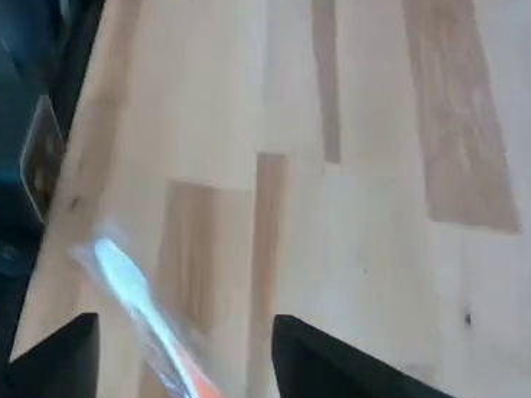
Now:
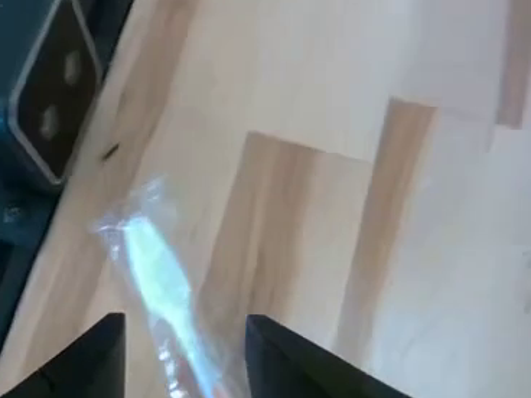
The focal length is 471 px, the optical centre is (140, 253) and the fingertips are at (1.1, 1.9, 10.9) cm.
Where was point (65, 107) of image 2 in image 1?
[45, 171]
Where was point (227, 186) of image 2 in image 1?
[160, 217]
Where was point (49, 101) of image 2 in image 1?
[38, 165]
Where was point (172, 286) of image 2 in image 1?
[135, 282]
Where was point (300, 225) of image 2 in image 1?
[214, 239]
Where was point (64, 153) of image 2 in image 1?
[45, 204]
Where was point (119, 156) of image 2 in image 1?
[80, 206]
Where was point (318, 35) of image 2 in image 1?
[204, 114]
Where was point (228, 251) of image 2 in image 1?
[168, 260]
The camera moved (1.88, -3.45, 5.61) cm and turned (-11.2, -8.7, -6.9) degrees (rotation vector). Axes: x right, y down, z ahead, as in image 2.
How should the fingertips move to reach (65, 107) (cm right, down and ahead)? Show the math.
Match in image 1: (45, 171)
Lens distortion: small
Corrected for the turn = (45, 171) rotated by (11.2, 8.7, 6.9) degrees = (131, 67)
Disparity in x = 131 - 65 = 66 px
Pixels from centre = 131 - 140 = -9 px
Depth = (focal length * move right - pixels from centre * move ahead) / disparity = (471 * 1.88 - (-9) * 5.61) / 66 = (885.48 - (-50.49)) / 66 = 935.97 / 66 = 14.2 cm
Right of the camera = (x - centre x) * depth / focal length = (65 - 140) * 14.2 / 471 = -2.3 cm
Down from the camera = (y - centre y) * depth / focal length = (107 - 253) * 14.2 / 471 = -4.4 cm
From the fingertips = (right, down, depth) - fingertips = (-2.3, -4.4, 14.2) - (1.1, 1.9, 10.9) = (-3.4, -6.3, 3.3) cm
Between the fingers? no
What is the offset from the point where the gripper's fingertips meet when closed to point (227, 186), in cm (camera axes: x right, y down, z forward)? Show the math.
Match in image 1: (160, 217)
Lens distortion: small
Corrected for the turn = (160, 217) rotated by (11.2, 8.7, 6.9) degrees = (245, 127)
Disparity in y = 127 - 186 = -59 px
Pixels from centre = 127 - 253 = -126 px
Depth = (focal length * move down - pixels from centre * move ahead) / disparity = (471 * (-3.45) - (-126) * 5.61) / (-59) = (-1624.95 - (-706.86)) / (-59) = -918.09 / (-59) = 15.6 cm
Right of the camera = (x - centre x) * depth / focal length = (227 - 140) * 15.6 / 471 = 2.9 cm
Down from the camera = (y - centre y) * depth / focal length = (186 - 253) * 15.6 / 471 = -2.2 cm
From the fingertips = (right, down, depth) - fingertips = (2.9, -2.2, 15.6) - (1.1, 1.9, 10.9) = (1.8, -4.1, 4.7) cm
Between the fingers? no
